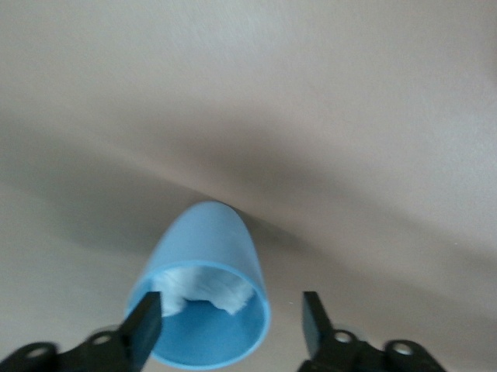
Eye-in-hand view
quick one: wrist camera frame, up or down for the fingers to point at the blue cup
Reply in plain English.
Move down in the image.
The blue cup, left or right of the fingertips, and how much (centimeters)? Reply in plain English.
It's 2.0 centimeters to the left.
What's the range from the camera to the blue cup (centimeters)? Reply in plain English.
Close to 18.9 centimeters.
